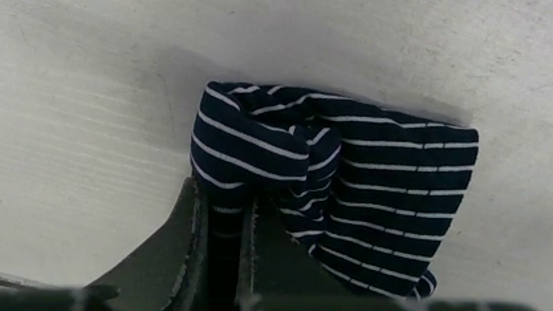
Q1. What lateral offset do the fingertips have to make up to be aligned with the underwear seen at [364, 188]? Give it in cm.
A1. I'd say 3.7 cm to the right.

